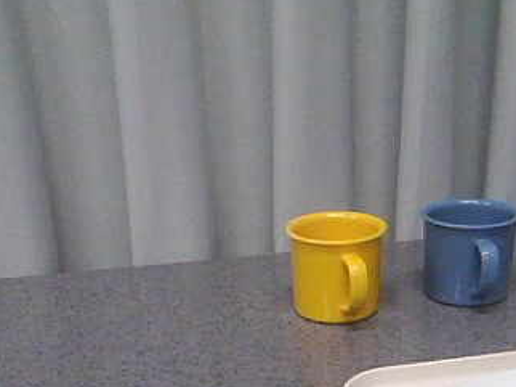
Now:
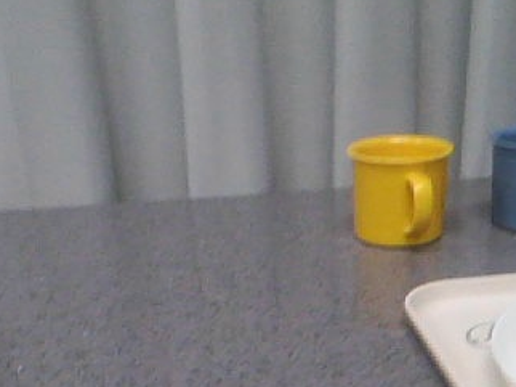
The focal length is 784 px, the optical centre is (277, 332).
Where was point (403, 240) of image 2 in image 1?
[340, 317]
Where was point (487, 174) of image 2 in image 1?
[421, 238]
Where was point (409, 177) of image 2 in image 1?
[345, 258]
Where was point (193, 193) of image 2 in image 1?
[136, 260]
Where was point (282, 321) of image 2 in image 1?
out of view
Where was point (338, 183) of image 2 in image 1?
[279, 248]
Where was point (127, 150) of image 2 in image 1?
[69, 219]
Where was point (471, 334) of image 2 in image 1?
out of view
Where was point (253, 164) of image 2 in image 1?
[195, 231]
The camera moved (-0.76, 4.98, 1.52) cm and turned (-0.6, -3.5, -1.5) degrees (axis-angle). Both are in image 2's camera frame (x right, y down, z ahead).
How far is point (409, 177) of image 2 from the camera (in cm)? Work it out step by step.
Match in image 1: (345, 258)
Lens distortion: small
Without the rotation = (345, 258) rotated by (0.6, 3.5, 1.5) degrees = (396, 252)
Disparity in y = 252 − 177 = 75 px
Pixels from centre = 252 − 332 = -80 px
Depth = (focal length × move down − pixels from centre × move ahead) ÷ disparity = (784 × 4.98 − (-80) × 1.52) ÷ 75 = (3904.32 − (-121.6)) ÷ 75 = 4025.92 ÷ 75 = 53.7 cm
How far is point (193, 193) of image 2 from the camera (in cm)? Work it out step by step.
Match in image 1: (136, 260)
Lens distortion: small
Without the rotation = (136, 260) rotated by (0.6, 3.5, 1.5) degrees = (187, 249)
Disparity in y = 249 − 193 = 56 px
Pixels from centre = 249 − 332 = -83 px
Depth = (focal length × move down − pixels from centre × move ahead) ÷ disparity = (784 × 4.98 − (-83) × 1.52) ÷ 56 = (3904.32 − (-126.16)) ÷ 56 = 4030.48 ÷ 56 = 72.0 cm
